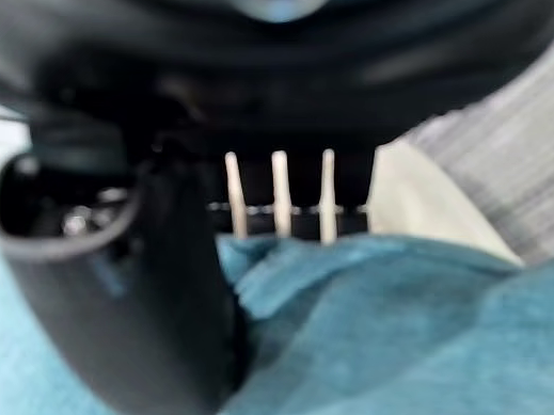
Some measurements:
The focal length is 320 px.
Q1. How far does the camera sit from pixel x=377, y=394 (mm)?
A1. 82

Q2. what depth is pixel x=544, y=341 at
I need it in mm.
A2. 70

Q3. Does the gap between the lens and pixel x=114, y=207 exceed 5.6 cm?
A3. yep

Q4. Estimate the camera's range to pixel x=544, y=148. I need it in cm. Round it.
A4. 50

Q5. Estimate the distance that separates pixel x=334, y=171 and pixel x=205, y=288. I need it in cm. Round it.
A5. 6

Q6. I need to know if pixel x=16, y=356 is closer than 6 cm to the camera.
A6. nope

